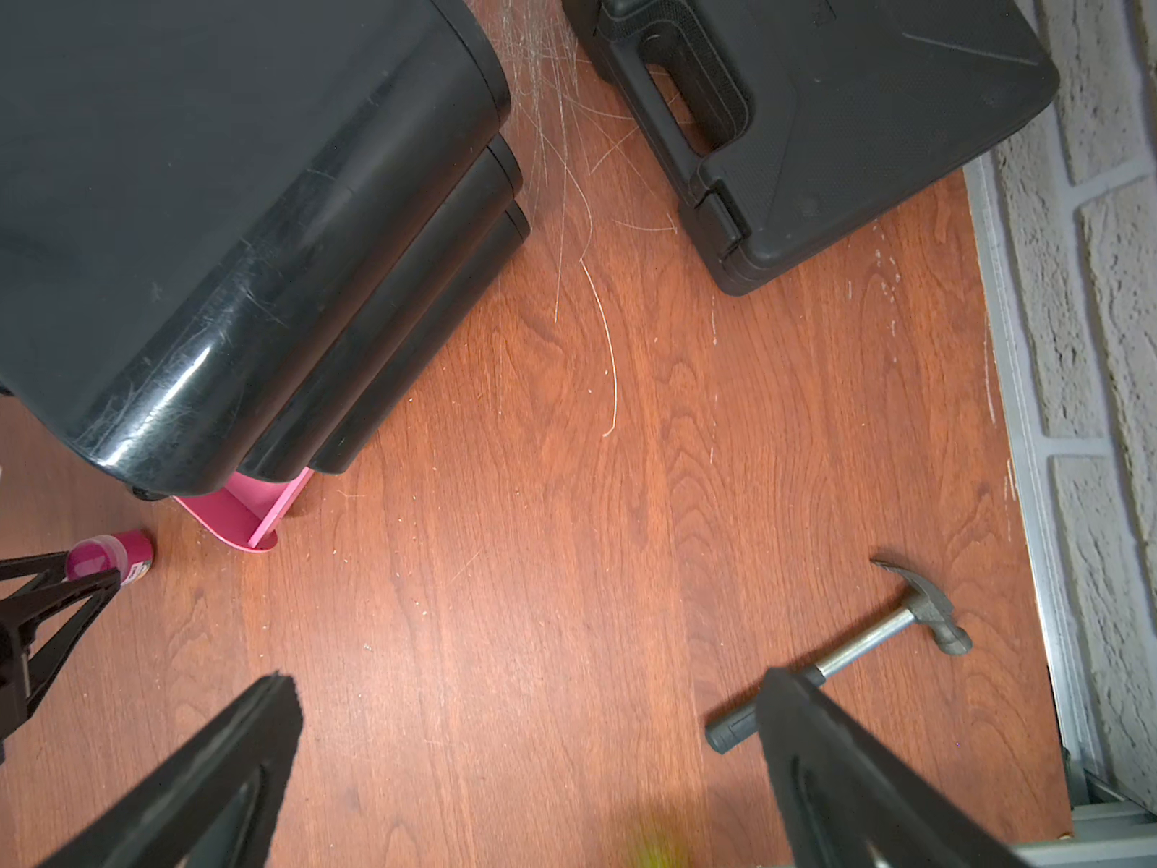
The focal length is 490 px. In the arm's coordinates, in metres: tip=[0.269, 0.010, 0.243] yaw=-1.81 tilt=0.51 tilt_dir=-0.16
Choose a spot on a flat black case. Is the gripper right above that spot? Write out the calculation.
Flat black case: at (823, 127)
Spot straight below the gripper: (551, 527)
Error right in the picture ≈ 0.145 m
Error up in the picture ≈ 0.208 m
Picture right, in the arm's axes = (cos(yaw), sin(yaw)) = (cos(-1.81), sin(-1.81)) = (-0.237, -0.972)
Picture up, in the arm's axes = (-sin(yaw), cos(yaw)) = (0.972, -0.237)
Move = error right * picture right + error up * picture up = 0.145 * (-0.237, -0.972) + 0.208 * (0.972, -0.237) = (0.168, -0.190) m
Target = tip + move = (0.269, 0.010) + (0.168, -0.190) = (0.437, -0.180) m
Distance to move = sqrt(0.168^2 + (-0.190)^2) = 0.254 m
Lined up (within 0.02 m)? 0.254 >= 0.02, so no
